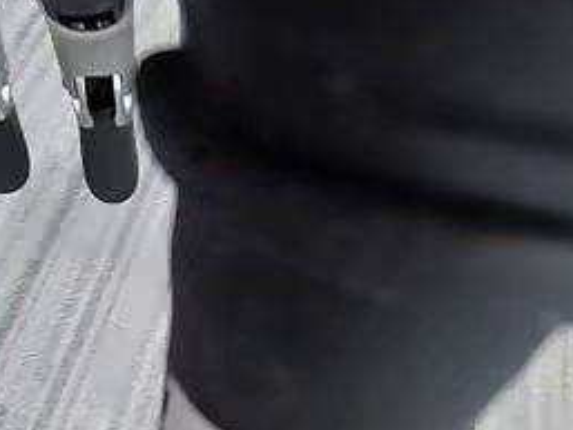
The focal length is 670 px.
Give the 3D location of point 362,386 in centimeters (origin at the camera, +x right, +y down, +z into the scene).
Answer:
(0.7, 1.5, 6.1)

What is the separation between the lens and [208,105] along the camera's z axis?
57 mm

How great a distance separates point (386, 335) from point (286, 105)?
0.021 m

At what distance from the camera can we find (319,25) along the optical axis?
4.9 cm

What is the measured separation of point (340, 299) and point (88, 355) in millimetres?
587

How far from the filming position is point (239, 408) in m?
0.066

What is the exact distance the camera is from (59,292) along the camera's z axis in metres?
0.613

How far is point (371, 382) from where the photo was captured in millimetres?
60

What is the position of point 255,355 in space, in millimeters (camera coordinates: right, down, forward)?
(-3, 13, 62)

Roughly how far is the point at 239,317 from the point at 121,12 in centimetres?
7.4

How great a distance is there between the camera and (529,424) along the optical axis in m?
0.902

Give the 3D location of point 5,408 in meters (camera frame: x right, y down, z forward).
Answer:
(-0.237, 0.163, 0.533)

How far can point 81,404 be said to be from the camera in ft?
1.877

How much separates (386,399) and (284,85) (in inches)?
1.15

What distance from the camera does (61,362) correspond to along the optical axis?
58.0 centimetres

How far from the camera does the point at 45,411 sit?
55.2cm

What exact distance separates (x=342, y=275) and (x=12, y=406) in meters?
0.561
